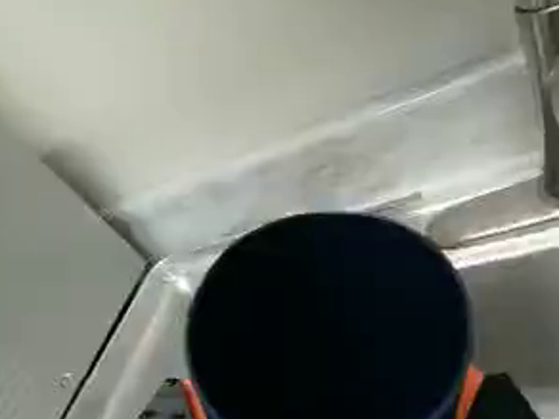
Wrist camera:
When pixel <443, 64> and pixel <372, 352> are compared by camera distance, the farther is pixel <443, 64>.
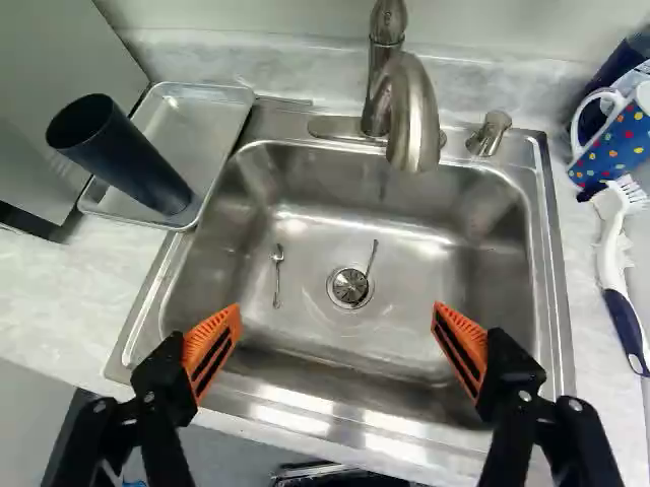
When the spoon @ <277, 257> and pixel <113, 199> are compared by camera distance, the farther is the spoon @ <277, 257>.
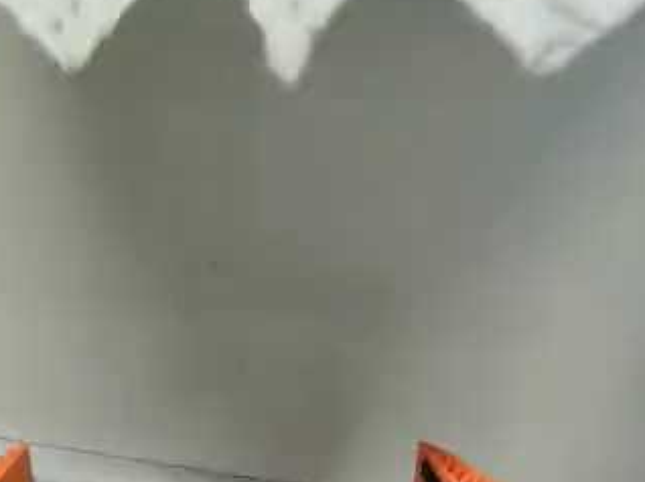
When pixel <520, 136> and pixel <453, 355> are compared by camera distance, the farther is pixel <453, 355>.
